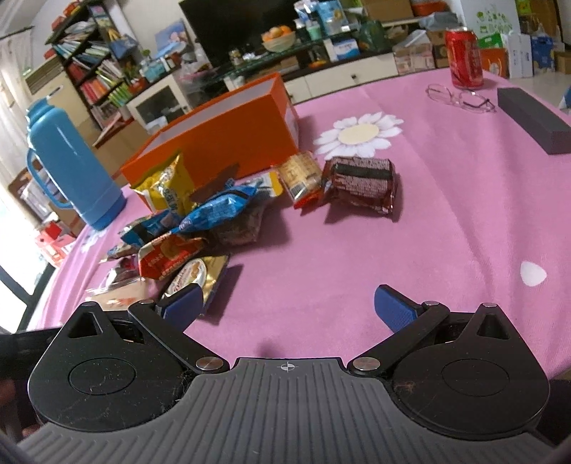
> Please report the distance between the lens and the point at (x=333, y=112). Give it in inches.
18 in
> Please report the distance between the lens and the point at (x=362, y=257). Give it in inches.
8 in
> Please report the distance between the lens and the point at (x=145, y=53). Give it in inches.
64 in
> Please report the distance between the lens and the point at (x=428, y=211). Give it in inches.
8 in
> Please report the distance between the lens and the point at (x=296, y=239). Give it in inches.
10 in
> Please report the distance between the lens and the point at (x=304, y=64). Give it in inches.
58 in
